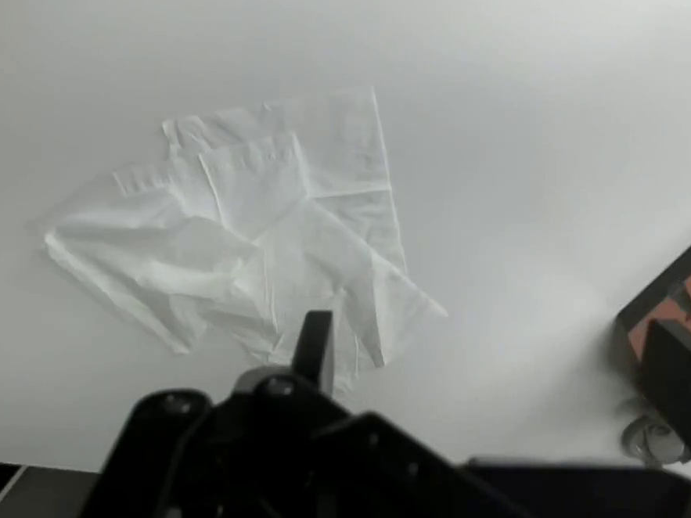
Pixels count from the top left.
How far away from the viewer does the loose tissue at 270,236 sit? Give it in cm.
62.5 centimeters, roughly.
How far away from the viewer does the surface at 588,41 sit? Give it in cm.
48.6 centimeters, roughly.
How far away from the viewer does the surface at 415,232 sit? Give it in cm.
59.9 centimeters, roughly.
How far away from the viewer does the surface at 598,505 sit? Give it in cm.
8.4 centimeters, roughly.
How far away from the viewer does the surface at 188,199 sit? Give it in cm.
61.6 centimeters, roughly.
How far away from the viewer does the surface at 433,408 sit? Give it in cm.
71.6 centimeters, roughly.
